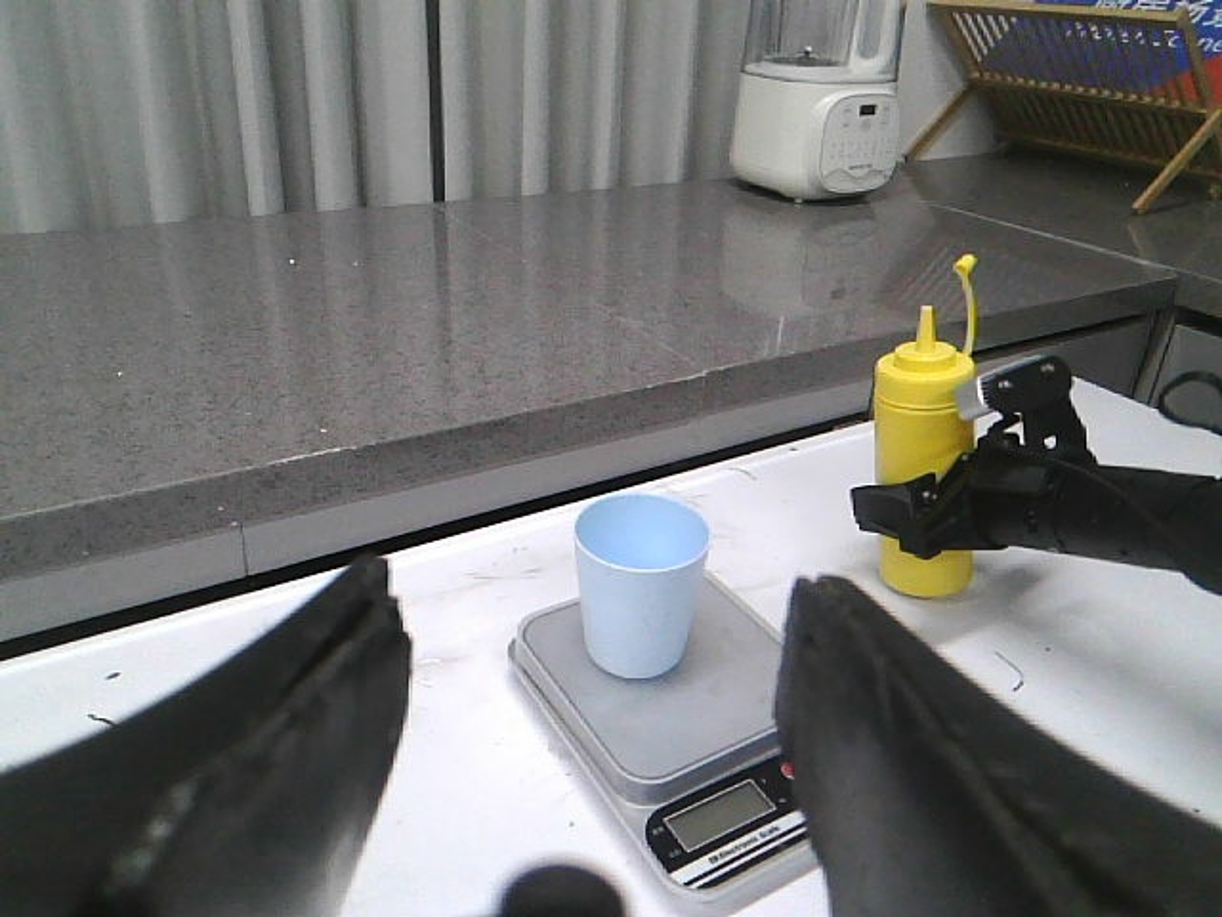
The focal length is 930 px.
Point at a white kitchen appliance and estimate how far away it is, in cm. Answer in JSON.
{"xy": [816, 119], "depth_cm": 127.2}
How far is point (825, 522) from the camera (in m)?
0.755
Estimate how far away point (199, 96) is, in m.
1.098
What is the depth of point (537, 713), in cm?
55.2
